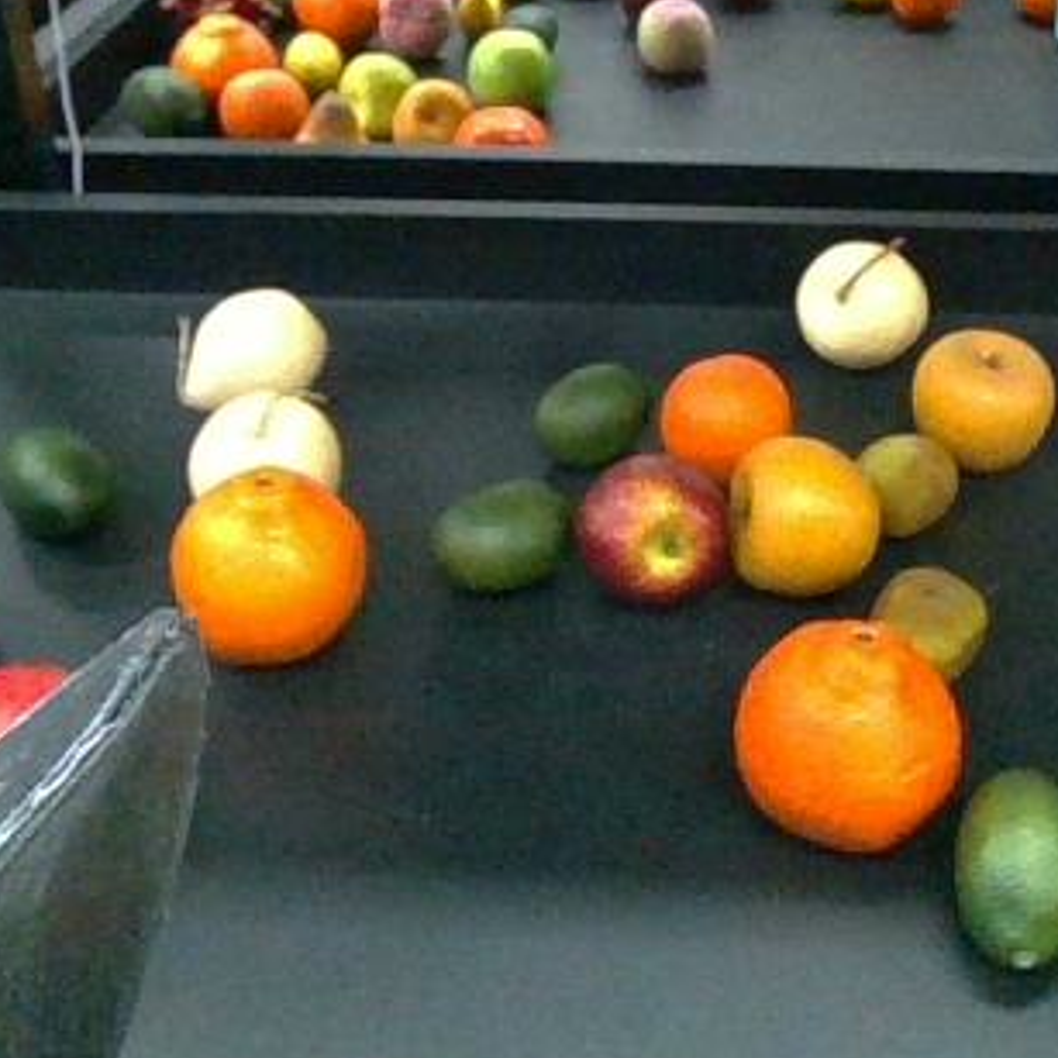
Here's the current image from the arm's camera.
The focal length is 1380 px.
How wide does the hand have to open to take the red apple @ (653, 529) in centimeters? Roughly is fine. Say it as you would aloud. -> Eight centimetres.
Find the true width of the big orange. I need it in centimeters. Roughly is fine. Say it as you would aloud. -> Nine centimetres.
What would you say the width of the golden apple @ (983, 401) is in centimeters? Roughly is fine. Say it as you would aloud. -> Nine centimetres.
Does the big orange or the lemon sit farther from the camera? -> The lemon.
